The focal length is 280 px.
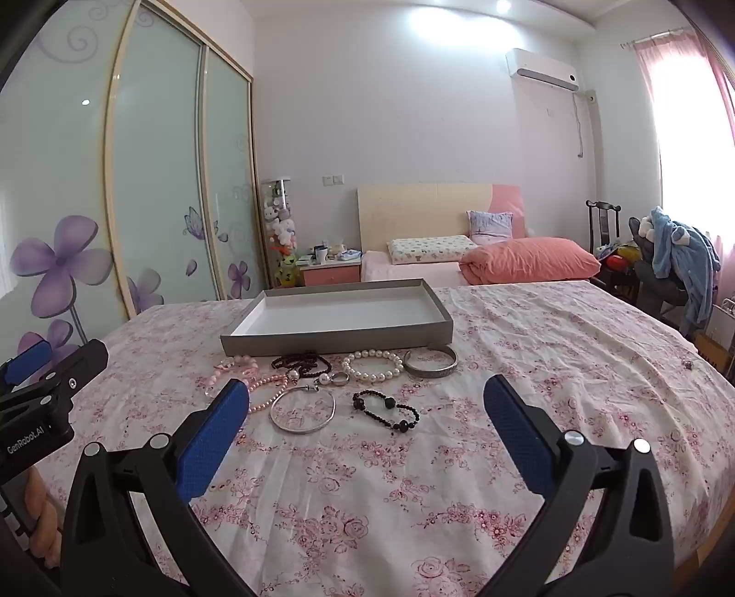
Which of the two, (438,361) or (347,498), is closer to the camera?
(347,498)

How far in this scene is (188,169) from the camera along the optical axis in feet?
4.152

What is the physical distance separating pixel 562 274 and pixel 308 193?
6.541 ft

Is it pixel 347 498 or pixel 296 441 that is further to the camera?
pixel 296 441

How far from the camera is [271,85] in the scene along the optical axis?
75.47 inches

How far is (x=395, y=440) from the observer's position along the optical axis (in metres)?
0.222

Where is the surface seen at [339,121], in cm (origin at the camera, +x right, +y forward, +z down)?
(-23.5, 206.0, -149.6)

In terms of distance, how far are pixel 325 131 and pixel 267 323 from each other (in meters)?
2.184

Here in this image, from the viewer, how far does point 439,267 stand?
1.816m

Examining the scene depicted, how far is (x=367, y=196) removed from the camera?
7.278 feet

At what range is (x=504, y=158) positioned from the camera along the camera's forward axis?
213.0cm

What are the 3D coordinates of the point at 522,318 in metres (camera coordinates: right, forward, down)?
(0.253, 0.411, 0.034)

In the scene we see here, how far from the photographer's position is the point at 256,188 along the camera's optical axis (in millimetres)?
2202

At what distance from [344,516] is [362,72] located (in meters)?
2.744

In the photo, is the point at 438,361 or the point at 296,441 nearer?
the point at 296,441

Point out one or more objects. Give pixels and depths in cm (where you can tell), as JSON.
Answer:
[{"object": "orange pillow", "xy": [528, 260], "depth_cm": 117.3}, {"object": "black bead bracelet", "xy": [386, 410]}, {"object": "dark bead bracelet", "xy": [300, 363]}, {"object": "table", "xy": [551, 368], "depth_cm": 28.0}, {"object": "wide silver bangle", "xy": [430, 368]}, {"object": "white pearl bracelet", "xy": [370, 356]}]

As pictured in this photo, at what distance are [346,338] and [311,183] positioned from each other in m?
2.188

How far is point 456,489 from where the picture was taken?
0.539 feet
